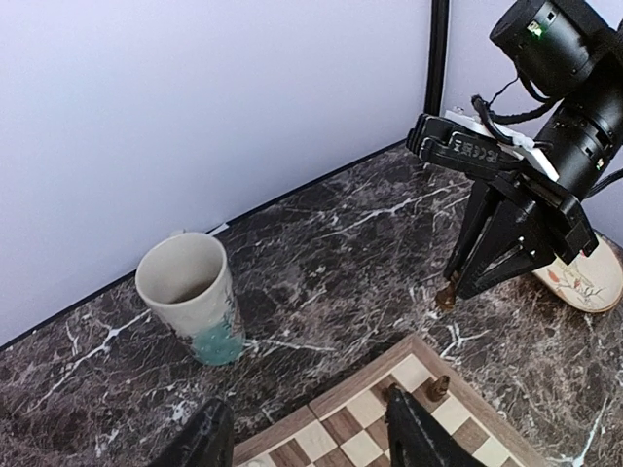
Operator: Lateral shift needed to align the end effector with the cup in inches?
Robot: 5.3 inches left
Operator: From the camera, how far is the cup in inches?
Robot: about 13.6 inches
